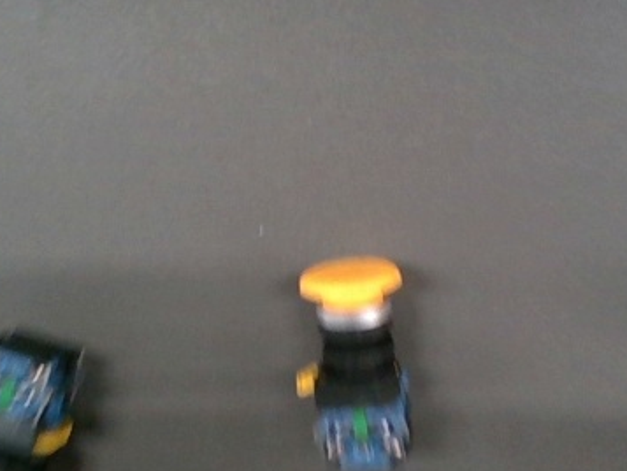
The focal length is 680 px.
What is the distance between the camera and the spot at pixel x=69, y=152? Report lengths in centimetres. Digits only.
29.2
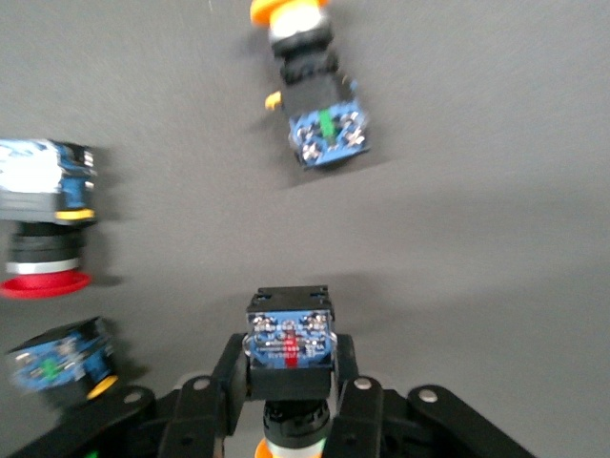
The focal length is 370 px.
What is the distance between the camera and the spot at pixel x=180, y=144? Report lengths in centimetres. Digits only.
19.7
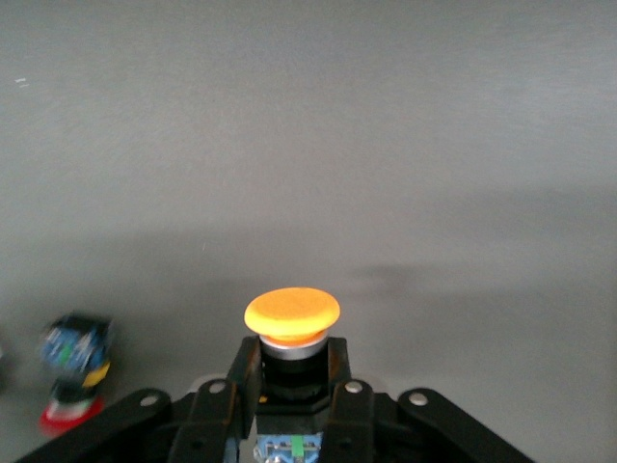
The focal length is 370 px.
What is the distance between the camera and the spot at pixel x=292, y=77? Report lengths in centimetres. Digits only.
23.9
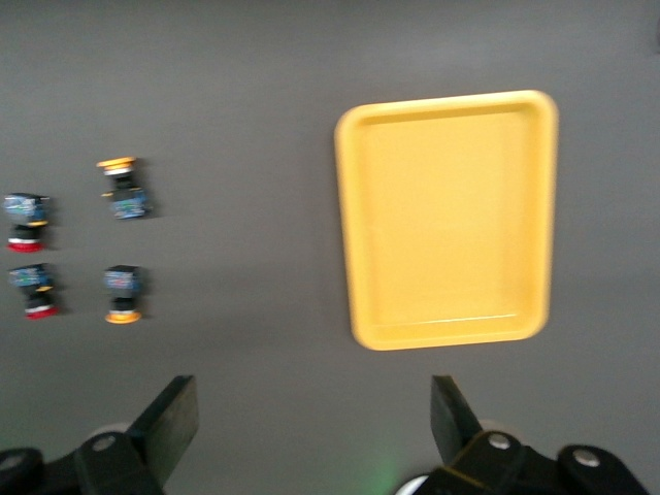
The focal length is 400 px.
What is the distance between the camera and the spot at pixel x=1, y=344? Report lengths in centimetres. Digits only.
61.9
